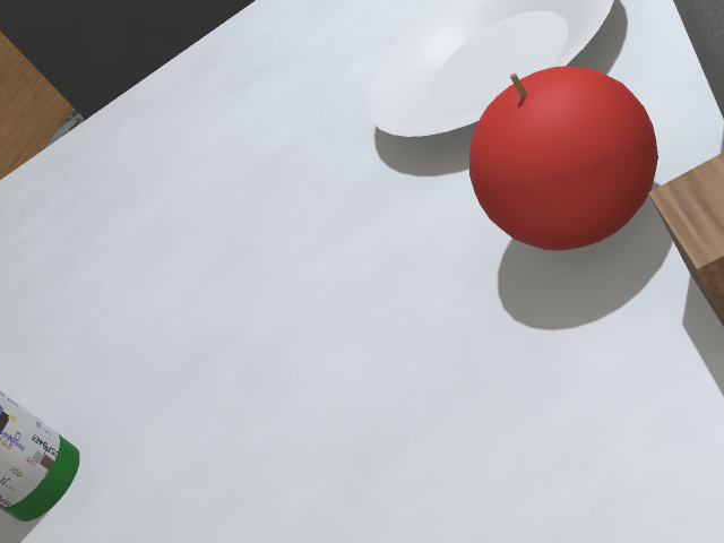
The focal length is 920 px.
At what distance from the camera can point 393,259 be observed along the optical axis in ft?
1.476

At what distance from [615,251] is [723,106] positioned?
70 mm

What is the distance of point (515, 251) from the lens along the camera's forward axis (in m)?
0.403

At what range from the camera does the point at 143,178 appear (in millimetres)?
699

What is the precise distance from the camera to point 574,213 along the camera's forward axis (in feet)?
1.123

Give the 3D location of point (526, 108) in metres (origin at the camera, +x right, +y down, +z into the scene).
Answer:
(0.062, -0.062, 0.346)

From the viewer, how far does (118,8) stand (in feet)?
4.520

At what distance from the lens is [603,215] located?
345mm

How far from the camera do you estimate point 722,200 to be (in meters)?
0.294

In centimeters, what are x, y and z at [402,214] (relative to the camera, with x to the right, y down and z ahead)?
(2.1, -2.9, 47.2)

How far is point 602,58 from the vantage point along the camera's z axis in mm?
466

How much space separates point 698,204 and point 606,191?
45mm

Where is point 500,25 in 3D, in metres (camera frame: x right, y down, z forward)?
(0.082, -0.145, 0.540)

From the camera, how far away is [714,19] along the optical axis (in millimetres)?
319

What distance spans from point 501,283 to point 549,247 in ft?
0.121
